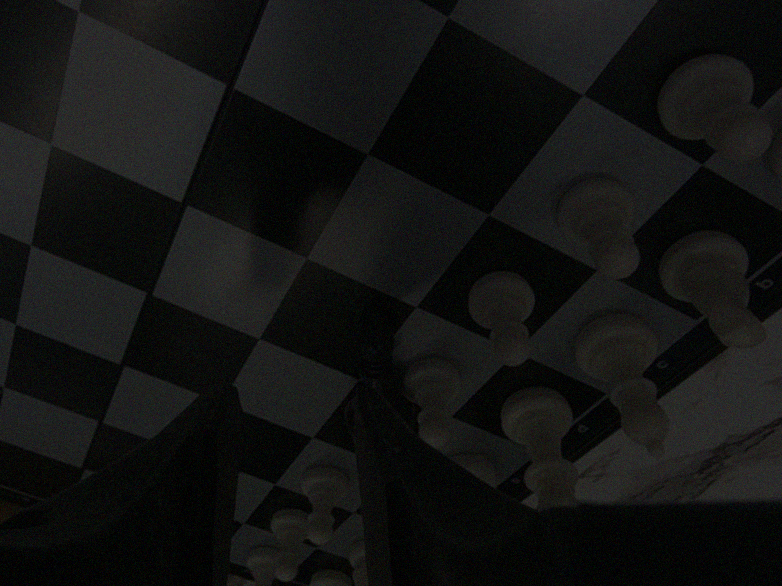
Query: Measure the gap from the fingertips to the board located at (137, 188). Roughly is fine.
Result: About 0.06 metres straight-line.
